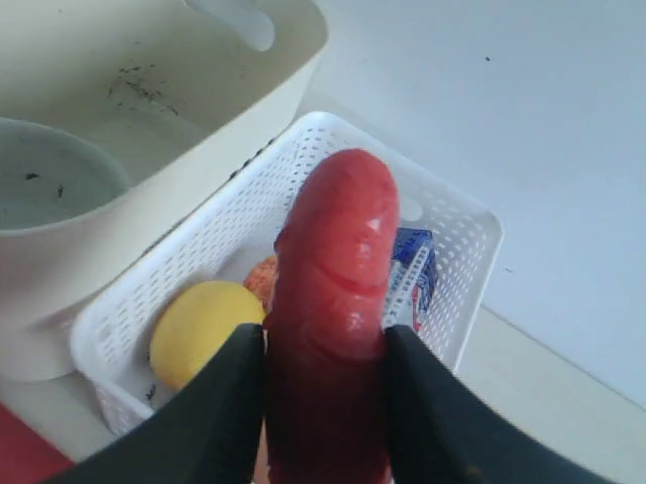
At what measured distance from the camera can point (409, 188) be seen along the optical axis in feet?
1.077

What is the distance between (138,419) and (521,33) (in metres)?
0.254

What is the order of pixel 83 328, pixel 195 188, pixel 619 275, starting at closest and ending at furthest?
1. pixel 83 328
2. pixel 195 188
3. pixel 619 275

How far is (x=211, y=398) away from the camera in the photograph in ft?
0.264

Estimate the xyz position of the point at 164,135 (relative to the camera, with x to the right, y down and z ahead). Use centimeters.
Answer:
(-12.2, -6.8, 39.0)

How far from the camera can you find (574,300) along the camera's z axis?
0.337 metres

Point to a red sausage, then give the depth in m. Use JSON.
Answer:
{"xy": [337, 291], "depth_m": 0.100}

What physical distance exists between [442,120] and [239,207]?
0.444 ft

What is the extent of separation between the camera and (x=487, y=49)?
0.895 ft

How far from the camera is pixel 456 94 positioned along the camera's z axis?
0.295 m

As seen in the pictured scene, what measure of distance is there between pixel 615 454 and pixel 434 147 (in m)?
0.235

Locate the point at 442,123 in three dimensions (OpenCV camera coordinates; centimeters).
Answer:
(7.6, -6.1, 31.0)

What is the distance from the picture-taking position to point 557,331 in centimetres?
35.8

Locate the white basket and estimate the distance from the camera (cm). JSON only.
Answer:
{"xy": [474, 234], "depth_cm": 31.7}

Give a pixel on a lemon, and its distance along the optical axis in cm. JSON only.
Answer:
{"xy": [202, 329], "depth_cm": 24.4}

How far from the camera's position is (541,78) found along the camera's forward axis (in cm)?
26.7

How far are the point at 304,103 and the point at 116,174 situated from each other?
0.442 ft

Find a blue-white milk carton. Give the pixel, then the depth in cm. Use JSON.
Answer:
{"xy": [415, 264], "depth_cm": 30.4}

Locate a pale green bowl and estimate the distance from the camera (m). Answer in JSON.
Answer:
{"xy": [49, 187], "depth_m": 0.304}

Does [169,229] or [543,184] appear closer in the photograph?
[169,229]

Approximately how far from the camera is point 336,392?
0.088 meters

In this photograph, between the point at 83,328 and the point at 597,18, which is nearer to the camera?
the point at 83,328
